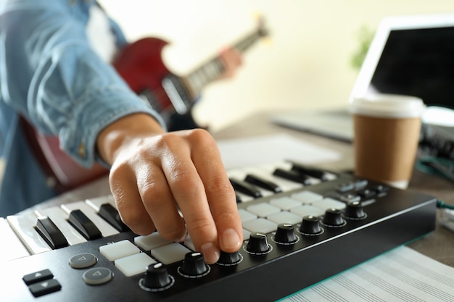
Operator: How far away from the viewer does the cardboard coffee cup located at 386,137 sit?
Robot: Somewhere near 72.1 cm.
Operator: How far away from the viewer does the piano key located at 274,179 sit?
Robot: Somewhere near 68.8 cm.
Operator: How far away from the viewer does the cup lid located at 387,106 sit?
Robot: Somewhere near 70.9 cm.
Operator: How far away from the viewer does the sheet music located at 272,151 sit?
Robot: Somewhere near 94.7 cm.
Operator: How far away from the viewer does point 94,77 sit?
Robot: Somewhere near 75.2 cm.
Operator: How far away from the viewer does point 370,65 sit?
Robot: Somewhere near 97.4 cm.
